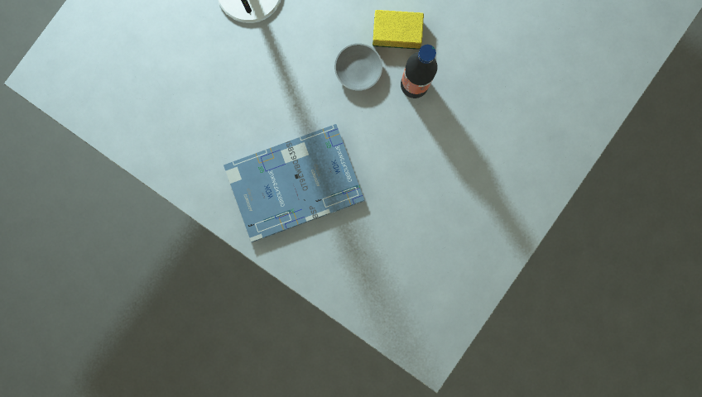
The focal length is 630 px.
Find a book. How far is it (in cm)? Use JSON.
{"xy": [294, 183], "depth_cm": 130.7}
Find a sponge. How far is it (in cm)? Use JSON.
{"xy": [398, 29], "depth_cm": 130.4}
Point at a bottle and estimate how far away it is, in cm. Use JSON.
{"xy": [419, 72], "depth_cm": 117.1}
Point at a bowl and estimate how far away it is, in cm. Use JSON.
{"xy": [358, 66], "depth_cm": 133.7}
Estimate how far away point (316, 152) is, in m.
1.310
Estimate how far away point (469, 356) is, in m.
2.017
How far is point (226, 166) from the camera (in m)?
1.309
